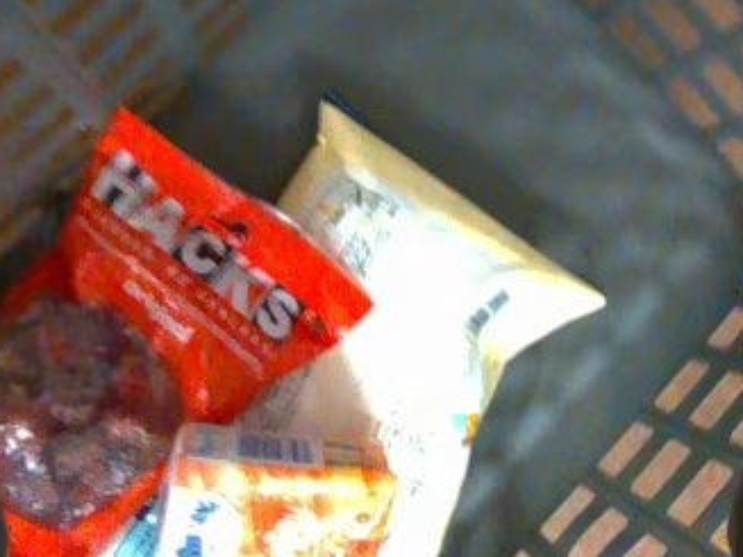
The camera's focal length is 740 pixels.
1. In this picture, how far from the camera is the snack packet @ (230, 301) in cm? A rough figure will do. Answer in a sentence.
Along the camera's viewing axis, the snack packet @ (230, 301) is 26 cm out.
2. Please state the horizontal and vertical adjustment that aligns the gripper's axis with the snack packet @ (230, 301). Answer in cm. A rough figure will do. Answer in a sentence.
The alignment correction needed for the snack packet @ (230, 301) in the gripper's own frame is 5 cm left and 6 cm down.
